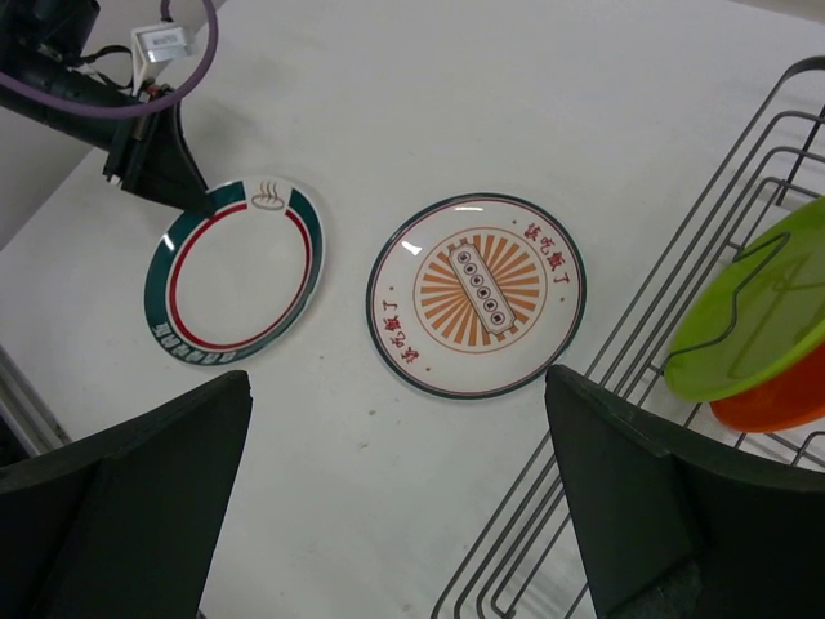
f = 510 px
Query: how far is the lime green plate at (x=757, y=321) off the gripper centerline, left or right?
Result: Right 19.3 centimetres.
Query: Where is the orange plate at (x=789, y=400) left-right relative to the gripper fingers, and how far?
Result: Right 18.9 centimetres.
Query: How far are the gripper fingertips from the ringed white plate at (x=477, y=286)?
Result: 28.4 centimetres.
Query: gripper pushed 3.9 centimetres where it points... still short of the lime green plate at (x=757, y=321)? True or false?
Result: True.
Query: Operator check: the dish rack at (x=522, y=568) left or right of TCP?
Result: Right.
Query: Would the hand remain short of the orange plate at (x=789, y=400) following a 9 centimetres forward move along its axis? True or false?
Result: False.
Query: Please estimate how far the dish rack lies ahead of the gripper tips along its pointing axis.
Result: 0.8 centimetres.
